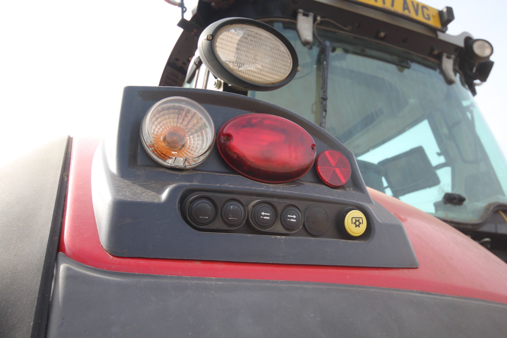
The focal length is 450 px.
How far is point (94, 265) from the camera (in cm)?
53.6
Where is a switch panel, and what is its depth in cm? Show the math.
Position in the image: (271, 216)
Opposite edges: (183, 208), (368, 228)
Size in pixels = sqrt((368 - 183)^2 + (228 - 208)^2) = 186 px
Physical size: about 26.1 cm
Depth = focal length * physical size / size in pixels = 450 * 26.1 / 186 = 63.1 cm
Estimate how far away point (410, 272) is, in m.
0.69
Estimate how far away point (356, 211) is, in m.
0.69
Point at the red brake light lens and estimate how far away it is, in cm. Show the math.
Position in the image: (266, 148)
Opposite edges: (217, 137), (314, 159)
Size in pixels = sqrt((314 - 217)^2 + (159 - 137)^2) = 99 px
Physical size: about 14.6 cm
Depth = focal length * physical size / size in pixels = 450 * 14.6 / 99 = 66.4 cm
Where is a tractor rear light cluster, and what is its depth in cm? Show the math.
Position in the image: (236, 143)
Opposite edges: (142, 123), (349, 166)
Size in pixels = sqrt((349 - 142)^2 + (166 - 123)^2) = 211 px
Physical size: about 30.8 cm
Depth = focal length * physical size / size in pixels = 450 * 30.8 / 211 = 65.7 cm
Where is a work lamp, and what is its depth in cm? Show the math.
Position in the image: (247, 54)
Opposite edges: (200, 38), (296, 70)
Size in pixels = sqrt((296 - 200)^2 + (70 - 38)^2) = 101 px
Physical size: about 16.4 cm
Depth = focal length * physical size / size in pixels = 450 * 16.4 / 101 = 73.1 cm
